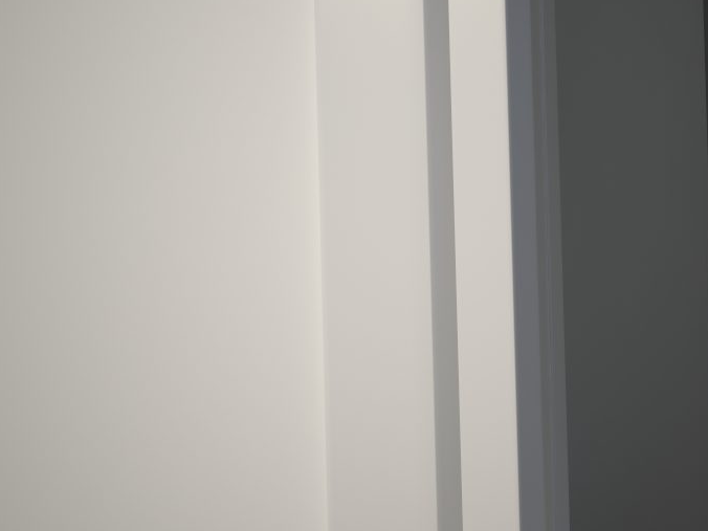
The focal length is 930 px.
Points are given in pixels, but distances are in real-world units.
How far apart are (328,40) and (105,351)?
0.15 metres

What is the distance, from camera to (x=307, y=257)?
0.31 m

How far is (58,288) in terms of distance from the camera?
1.26 feet

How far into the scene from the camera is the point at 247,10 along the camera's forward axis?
13.0 inches

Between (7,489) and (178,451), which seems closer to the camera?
(178,451)

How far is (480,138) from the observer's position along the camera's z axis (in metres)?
0.27

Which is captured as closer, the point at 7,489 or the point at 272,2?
the point at 272,2

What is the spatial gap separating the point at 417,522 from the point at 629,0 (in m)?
0.55

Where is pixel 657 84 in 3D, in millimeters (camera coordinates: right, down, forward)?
(255, -153, 766)

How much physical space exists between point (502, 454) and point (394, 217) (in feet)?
0.26

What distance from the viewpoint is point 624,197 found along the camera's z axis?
0.68 meters

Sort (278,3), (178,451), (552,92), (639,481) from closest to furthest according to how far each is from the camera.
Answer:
(552,92)
(278,3)
(178,451)
(639,481)

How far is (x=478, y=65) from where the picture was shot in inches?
10.7

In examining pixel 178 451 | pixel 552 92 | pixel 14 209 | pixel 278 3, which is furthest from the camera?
pixel 14 209

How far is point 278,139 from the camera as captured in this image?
32 centimetres

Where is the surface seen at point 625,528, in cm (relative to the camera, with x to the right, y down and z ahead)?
(20, 19, 66)

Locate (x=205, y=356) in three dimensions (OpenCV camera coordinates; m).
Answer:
(-0.05, 0.03, 0.34)

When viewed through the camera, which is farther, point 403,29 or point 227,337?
point 227,337

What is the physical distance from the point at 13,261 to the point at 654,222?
20.5 inches

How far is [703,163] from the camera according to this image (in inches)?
35.6

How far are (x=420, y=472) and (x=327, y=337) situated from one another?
5 centimetres

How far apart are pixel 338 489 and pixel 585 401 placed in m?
0.34

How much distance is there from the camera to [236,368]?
0.33 metres
